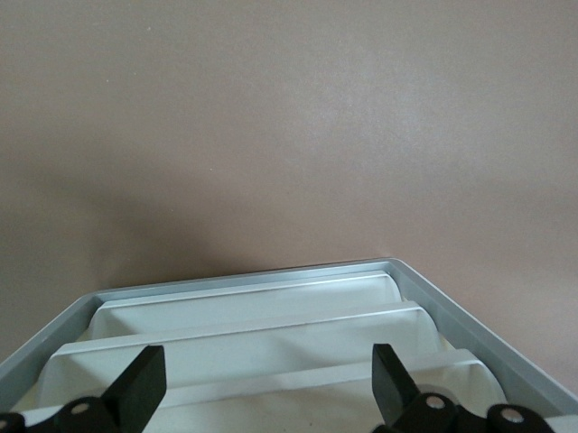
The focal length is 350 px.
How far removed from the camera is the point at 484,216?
32.8 cm

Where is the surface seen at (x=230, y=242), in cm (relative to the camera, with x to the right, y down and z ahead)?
(-5.5, 2.0, 31.5)

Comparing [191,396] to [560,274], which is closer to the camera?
[191,396]

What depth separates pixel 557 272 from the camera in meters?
0.348

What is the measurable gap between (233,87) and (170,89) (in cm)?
5.1

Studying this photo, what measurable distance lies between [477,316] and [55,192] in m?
0.410

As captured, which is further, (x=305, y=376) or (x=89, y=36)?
(x=89, y=36)

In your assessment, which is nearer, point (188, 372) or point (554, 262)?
point (188, 372)

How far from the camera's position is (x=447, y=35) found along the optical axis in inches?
11.39

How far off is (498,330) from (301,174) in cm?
26.2

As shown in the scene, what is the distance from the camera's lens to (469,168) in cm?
31.6

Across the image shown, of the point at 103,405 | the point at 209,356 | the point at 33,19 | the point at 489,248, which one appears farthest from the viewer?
the point at 489,248

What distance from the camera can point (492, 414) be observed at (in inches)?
3.79

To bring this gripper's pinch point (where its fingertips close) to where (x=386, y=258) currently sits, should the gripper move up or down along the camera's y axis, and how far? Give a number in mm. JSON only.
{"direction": "up", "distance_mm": 27}

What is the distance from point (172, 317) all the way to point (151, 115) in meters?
0.168

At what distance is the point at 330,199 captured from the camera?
313 millimetres

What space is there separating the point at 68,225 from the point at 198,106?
6.03 inches

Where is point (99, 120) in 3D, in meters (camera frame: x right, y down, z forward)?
(-0.156, -0.082, 0.283)

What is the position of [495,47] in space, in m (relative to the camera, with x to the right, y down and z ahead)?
(0.173, -0.147, 0.294)

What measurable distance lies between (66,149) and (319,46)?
0.735ft

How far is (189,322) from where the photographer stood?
29.2cm

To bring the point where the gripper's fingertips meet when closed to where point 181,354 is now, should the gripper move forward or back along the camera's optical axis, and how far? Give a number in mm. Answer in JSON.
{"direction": "forward", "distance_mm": 63}

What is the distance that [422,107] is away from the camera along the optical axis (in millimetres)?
301

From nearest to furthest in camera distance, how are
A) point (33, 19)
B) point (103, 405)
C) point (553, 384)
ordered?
point (103, 405)
point (553, 384)
point (33, 19)

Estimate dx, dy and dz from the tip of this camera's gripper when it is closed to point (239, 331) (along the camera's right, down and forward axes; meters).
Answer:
(-0.024, 0.010, 0.064)

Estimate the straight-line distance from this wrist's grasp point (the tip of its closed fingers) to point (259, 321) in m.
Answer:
0.068

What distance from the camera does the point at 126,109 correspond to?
0.928 feet
